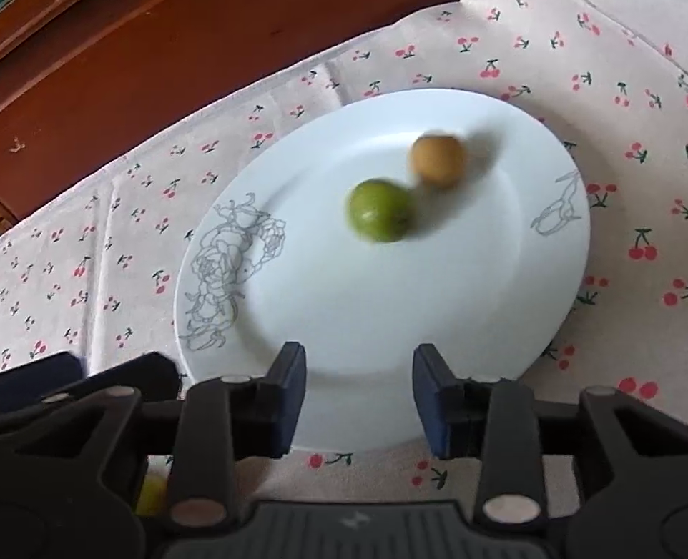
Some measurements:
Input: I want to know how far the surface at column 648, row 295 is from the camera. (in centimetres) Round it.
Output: It's about 18 centimetres away.
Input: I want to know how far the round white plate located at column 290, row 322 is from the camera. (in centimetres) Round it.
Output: It's about 25 centimetres away.
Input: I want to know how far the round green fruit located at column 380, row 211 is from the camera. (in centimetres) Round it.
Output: It's about 24 centimetres away.
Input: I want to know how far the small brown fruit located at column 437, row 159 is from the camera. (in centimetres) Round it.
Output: It's about 24 centimetres away.
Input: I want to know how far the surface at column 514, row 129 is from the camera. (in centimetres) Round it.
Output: It's about 25 centimetres away.
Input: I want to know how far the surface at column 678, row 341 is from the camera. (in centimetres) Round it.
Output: It's about 17 centimetres away.
